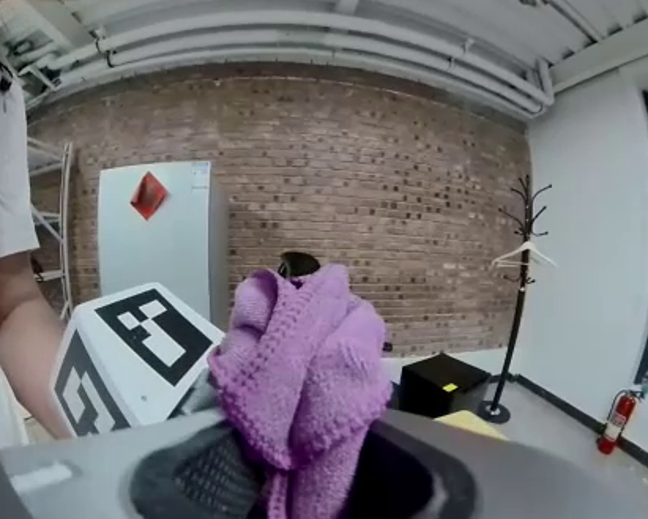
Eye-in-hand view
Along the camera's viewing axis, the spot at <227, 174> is 146 centimetres out.
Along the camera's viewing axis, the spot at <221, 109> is 143 centimetres out.
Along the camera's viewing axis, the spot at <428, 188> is 170 centimetres out.
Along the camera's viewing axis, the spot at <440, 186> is 171 centimetres out.
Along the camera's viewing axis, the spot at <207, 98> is 141 centimetres out.
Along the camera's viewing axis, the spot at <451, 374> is 119 centimetres out.
